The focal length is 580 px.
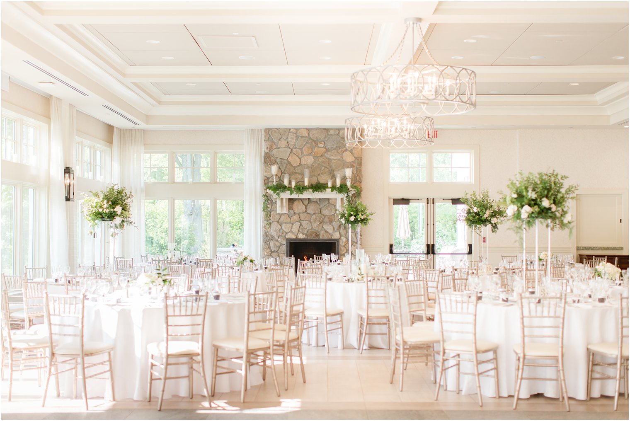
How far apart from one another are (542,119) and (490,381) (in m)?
9.57

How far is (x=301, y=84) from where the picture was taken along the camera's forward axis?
11.7 metres

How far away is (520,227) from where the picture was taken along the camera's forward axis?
6.44 m

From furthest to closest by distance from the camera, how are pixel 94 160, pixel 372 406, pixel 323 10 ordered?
pixel 94 160 → pixel 323 10 → pixel 372 406

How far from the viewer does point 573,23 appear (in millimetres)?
8172

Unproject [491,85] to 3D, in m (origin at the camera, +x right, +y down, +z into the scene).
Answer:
(3.61, -2.54, 11.83)

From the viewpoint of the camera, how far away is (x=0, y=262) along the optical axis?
776 cm

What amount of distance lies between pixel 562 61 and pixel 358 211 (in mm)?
4713

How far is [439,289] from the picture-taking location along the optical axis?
7.68 metres

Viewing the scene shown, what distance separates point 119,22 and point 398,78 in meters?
4.02

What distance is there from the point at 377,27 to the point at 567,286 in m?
4.44

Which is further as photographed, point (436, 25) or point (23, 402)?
point (436, 25)

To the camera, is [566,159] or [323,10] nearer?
[323,10]

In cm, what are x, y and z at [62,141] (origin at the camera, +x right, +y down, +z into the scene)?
(-476, -130, 1090)

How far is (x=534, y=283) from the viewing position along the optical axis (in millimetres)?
8453

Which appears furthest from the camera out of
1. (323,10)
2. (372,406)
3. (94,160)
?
(94,160)

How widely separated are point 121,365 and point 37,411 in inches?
30.6

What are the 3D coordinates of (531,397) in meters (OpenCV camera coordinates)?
(2.07, 1.79, 5.52)

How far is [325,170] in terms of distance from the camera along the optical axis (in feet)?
46.2

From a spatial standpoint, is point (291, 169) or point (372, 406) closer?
point (372, 406)

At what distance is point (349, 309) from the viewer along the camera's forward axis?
26.3ft

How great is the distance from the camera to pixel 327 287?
8086mm

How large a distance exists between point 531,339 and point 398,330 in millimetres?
1279
